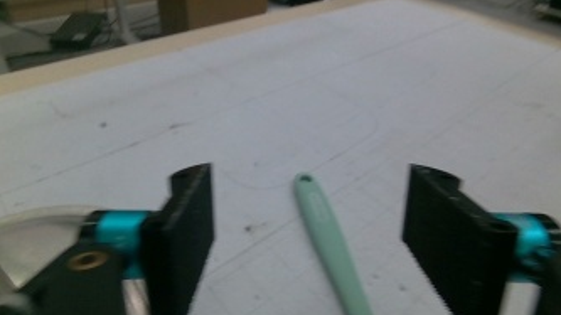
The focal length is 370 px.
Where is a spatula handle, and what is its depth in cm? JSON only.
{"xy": [334, 256], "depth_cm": 20.0}
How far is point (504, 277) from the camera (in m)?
0.071
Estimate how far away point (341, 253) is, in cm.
20.2
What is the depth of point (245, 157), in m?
0.264
